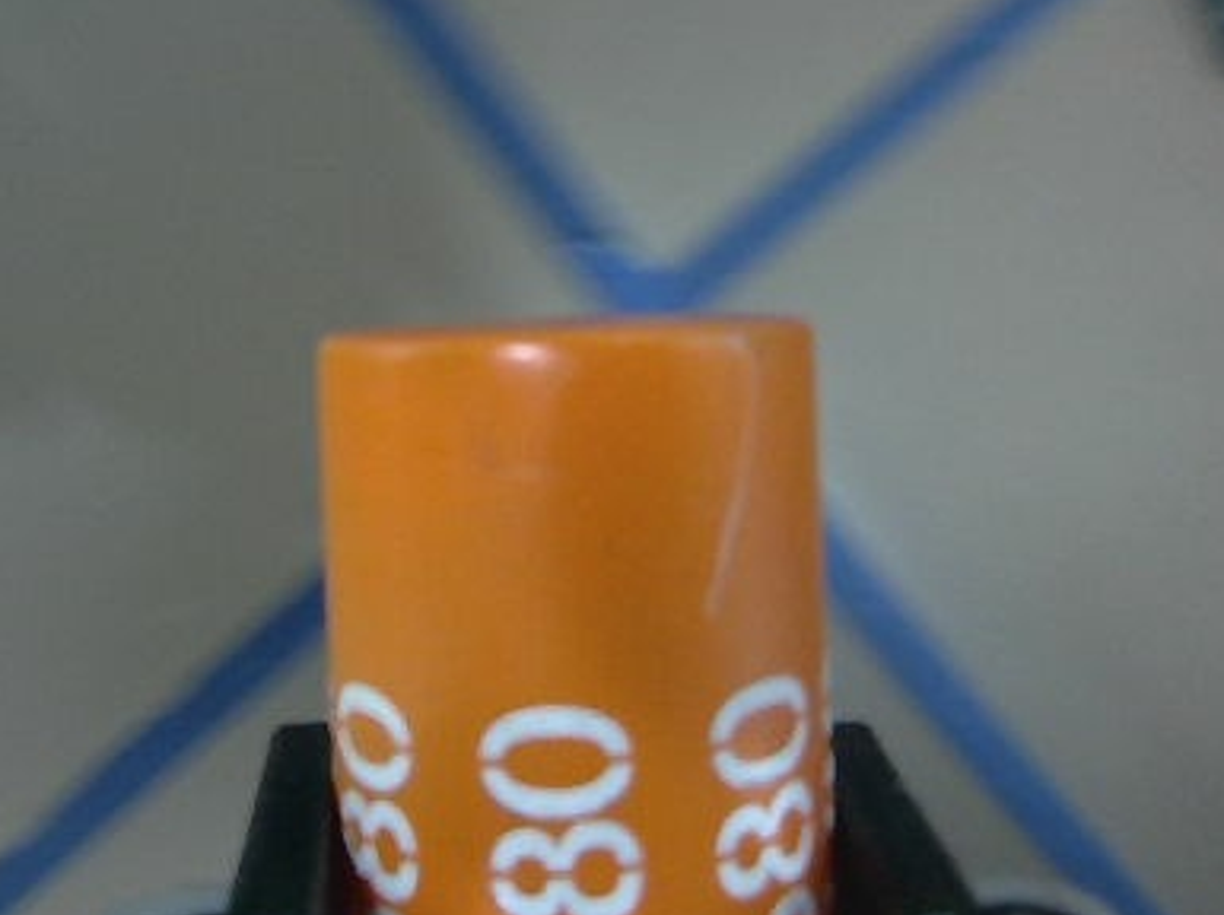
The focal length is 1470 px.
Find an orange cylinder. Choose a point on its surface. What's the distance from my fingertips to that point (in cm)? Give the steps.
Where the fingertips would meet: at (568, 807), depth ≈ 16.0 cm
Orange cylinder: at (583, 764), depth ≈ 11.9 cm
Ahead = object depth - fingertip depth = 11.9 - 16.0 = -4.1 cm
Right of the fingertips ≈ -0.2 cm
Down from the fingertips ≈ -1.8 cm
Total distance = √(ahead² + right² + down²) = √((-4.1)² + (-0.2)² + (-1.8)²) = 4.5 cm
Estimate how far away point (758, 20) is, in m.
0.26
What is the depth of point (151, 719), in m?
0.26
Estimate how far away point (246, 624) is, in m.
0.26
